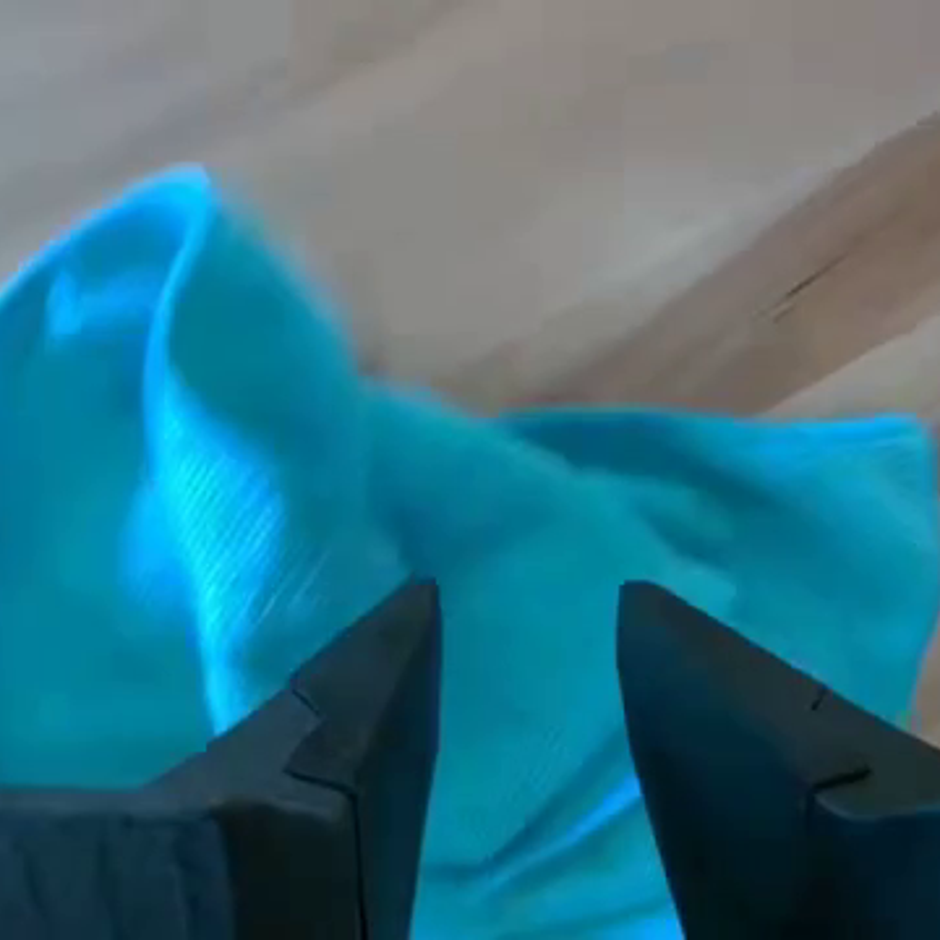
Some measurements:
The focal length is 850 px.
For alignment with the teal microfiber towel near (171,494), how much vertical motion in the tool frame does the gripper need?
Up 6 mm

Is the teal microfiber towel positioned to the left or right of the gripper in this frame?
Left

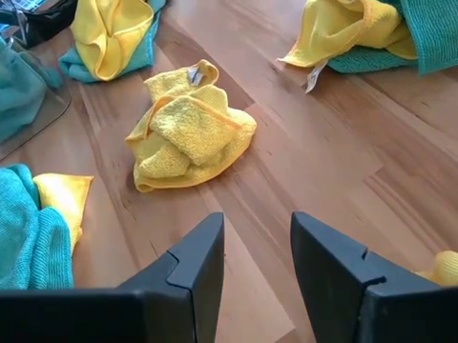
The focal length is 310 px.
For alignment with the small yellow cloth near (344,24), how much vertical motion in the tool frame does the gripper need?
Up 83 mm

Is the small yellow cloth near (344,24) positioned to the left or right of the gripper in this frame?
Right

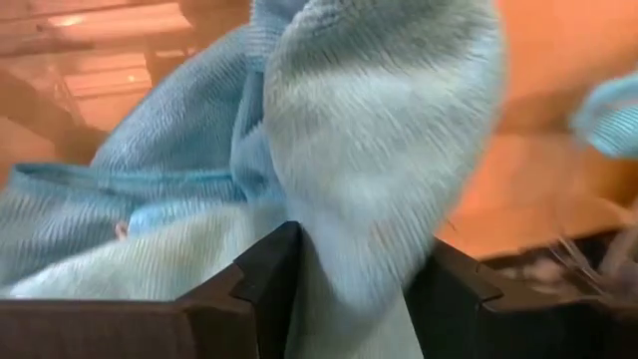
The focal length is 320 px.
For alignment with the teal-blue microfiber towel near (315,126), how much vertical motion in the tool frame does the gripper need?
Up 40 mm

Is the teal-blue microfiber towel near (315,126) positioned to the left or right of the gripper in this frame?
Left

